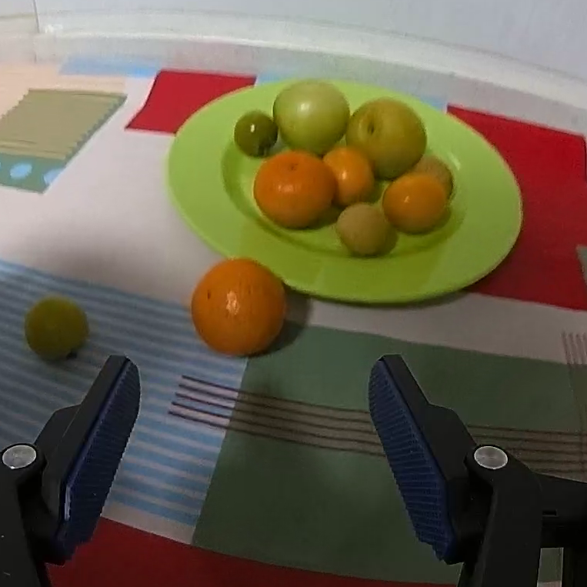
Of the orange at (240, 298) and the green plate at (210, 173), which sits deeper in the scene?
a: the orange
b: the green plate
b
how wide would u say the orange at (240, 298) is
a: 6.5 in
b: 3.2 in
c: 1.5 in
d: 0.8 in
c
